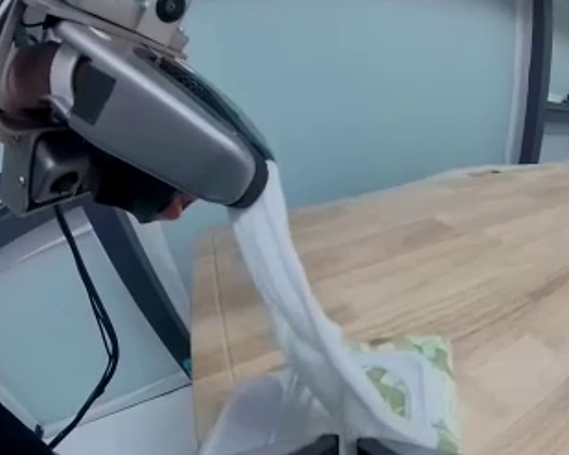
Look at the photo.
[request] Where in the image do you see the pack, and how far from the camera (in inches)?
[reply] <415, 382>, 4.2 inches
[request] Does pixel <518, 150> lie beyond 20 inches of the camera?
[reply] Yes
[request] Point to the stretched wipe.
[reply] <290, 288>
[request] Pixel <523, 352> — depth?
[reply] Roughly 6.4 inches
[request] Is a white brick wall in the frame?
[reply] No
